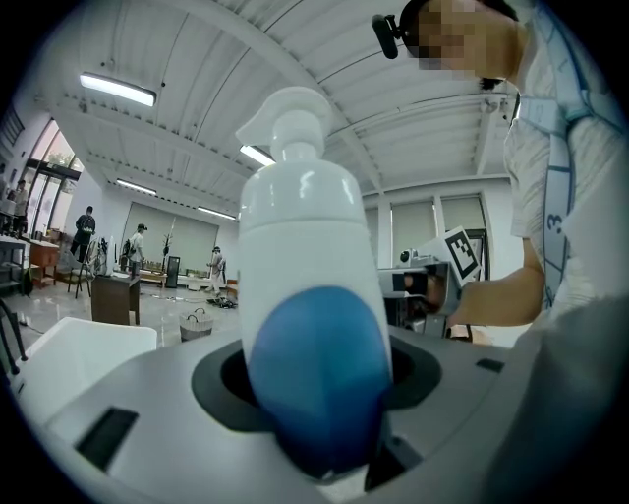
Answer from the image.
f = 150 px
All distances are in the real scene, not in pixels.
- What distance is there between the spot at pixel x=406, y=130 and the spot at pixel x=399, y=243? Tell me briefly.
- Straight line: 1.80 m.
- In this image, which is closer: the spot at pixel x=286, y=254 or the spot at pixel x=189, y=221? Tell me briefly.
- Going with the spot at pixel x=286, y=254.
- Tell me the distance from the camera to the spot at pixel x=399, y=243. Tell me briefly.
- About 2.47 m from the camera.
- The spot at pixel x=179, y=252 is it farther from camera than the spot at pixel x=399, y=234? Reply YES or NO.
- YES
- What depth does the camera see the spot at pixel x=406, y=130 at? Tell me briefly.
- 1.39 m from the camera.
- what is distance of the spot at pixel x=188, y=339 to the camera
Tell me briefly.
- The spot at pixel x=188, y=339 sits about 1.25 m away.
